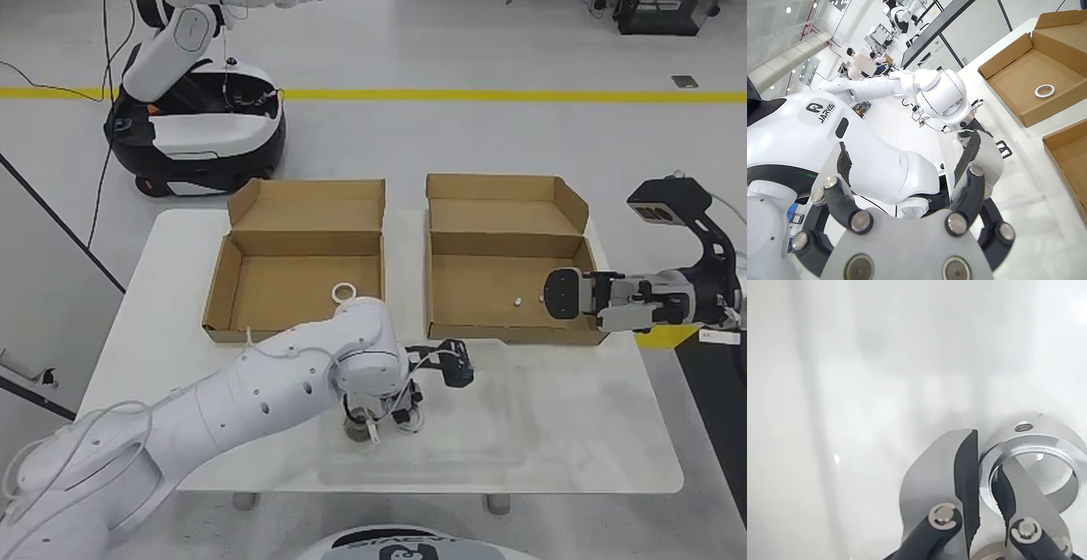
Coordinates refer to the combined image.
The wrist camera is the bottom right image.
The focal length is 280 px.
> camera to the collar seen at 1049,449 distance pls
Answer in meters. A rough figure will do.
0.11 m.
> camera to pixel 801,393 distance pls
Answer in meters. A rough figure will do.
0.13 m.
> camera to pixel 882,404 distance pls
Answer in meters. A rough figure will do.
0.13 m.
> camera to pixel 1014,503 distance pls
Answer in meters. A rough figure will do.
0.09 m.
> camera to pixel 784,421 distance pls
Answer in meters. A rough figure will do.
0.14 m.
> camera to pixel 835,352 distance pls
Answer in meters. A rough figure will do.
0.12 m.
